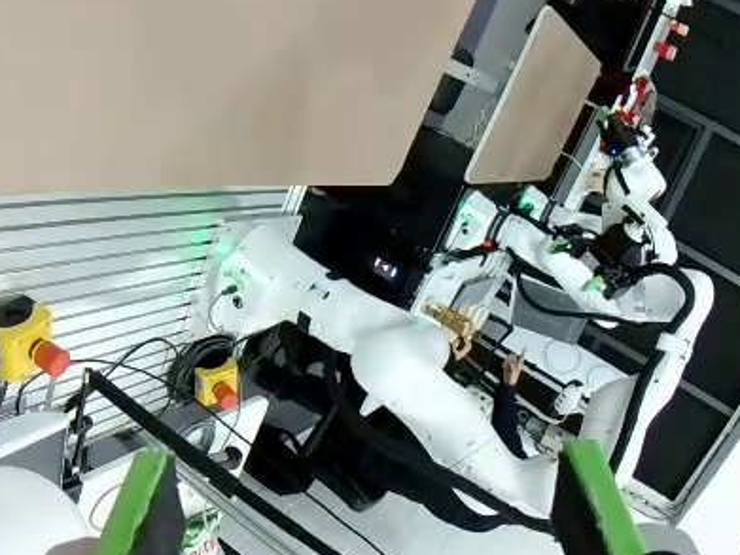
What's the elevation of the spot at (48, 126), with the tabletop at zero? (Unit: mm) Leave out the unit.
0
